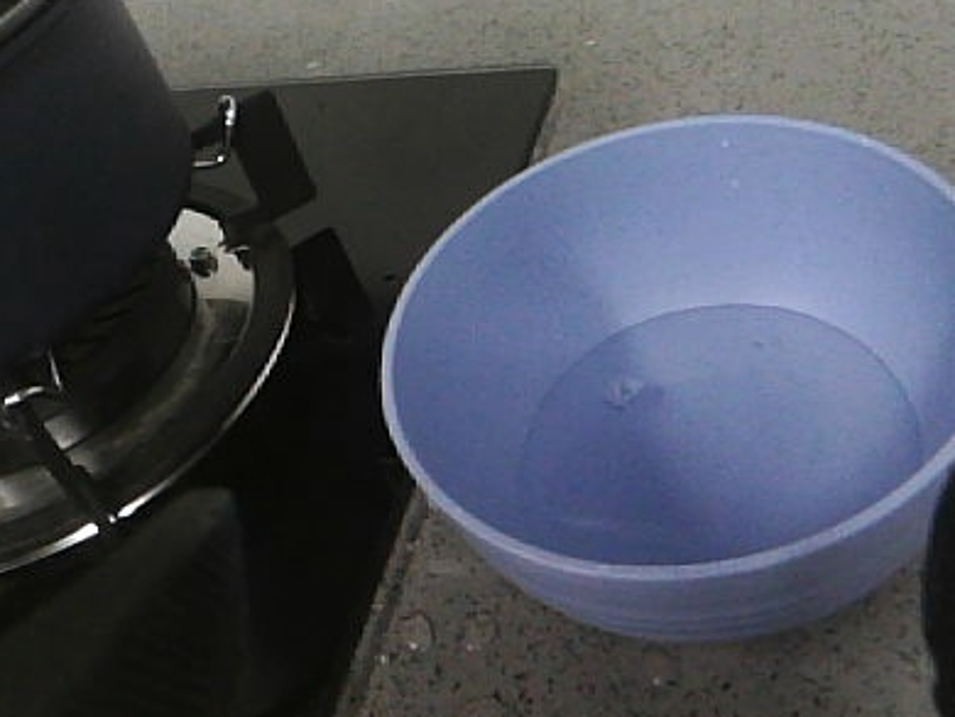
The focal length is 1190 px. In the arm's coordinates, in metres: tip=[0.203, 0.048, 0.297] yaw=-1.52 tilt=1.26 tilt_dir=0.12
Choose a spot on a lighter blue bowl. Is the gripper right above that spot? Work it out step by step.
Lighter blue bowl: at (704, 363)
Where the gripper would land: below the image
Offset right in the image ≈ 0.001 m
Offset up in the image ≈ 0.176 m
Image right, in the arm's axes = (cos(yaw), sin(yaw)) = (cos(-1.52), sin(-1.52)) = (0.051, -0.999)
Image up, in the arm's axes = (-sin(yaw), cos(yaw)) = (0.999, 0.051)
Move = offset right × image right + offset up × image up = 0.001 × (0.051, -0.999) + 0.176 × (0.999, 0.051) = (0.176, 0.008) m
Goal = tip + move = (0.203, 0.048) + (0.176, 0.008) = (0.379, 0.056) m
Length of the move = √(0.176² + 0.008²) = 0.176 m
Lined up (within 0.02 m)? 0.176 ≥ 0.02, so no
